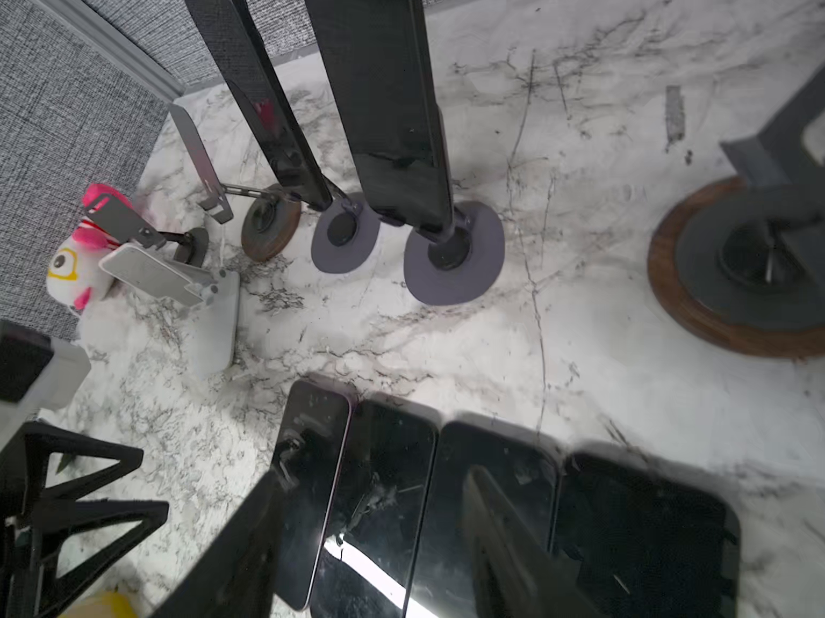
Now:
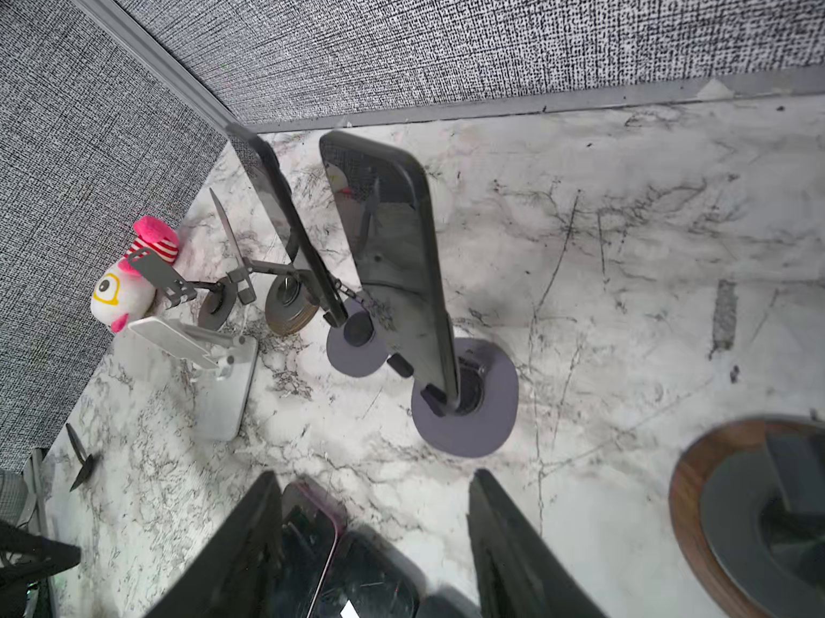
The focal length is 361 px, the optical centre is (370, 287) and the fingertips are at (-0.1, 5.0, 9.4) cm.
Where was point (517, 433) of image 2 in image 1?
[508, 266]
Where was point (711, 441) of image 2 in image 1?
[676, 211]
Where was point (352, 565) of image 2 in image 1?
[370, 423]
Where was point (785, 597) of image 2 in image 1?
[752, 303]
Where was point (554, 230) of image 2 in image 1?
[517, 89]
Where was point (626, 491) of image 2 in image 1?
[611, 279]
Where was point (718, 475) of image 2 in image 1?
[686, 232]
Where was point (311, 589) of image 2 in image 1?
[334, 460]
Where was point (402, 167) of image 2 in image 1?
out of view
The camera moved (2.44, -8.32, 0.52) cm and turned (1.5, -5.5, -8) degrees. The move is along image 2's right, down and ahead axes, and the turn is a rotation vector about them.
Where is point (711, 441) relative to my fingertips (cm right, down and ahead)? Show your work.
In image 1: (676, 211)
Lens distortion: small, but non-square pixels can throw off triangulation
Estimated depth ≈ 18.5 cm
Right of the camera ≈ 17.5 cm
Down from the camera ≈ 7.4 cm
Offset = (right, down, depth) − fingertips = (17.5, 7.4, 18.5) − (-0.1, 5.0, 9.4) = (17.6, 2.4, 9.1) cm
Would closing now pinch that exact spot? no
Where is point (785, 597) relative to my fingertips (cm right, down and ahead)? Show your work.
In image 1: (752, 303)
Lens distortion: small, but non-square pixels can throw off triangulation
Estimated depth ≈ 15.2 cm
Right of the camera ≈ 17.5 cm
Down from the camera ≈ 12.2 cm
Offset = (right, down, depth) − fingertips = (17.5, 12.2, 15.2) − (-0.1, 5.0, 9.4) = (17.6, 7.2, 5.8) cm
Would closing now pinch that exact spot? no
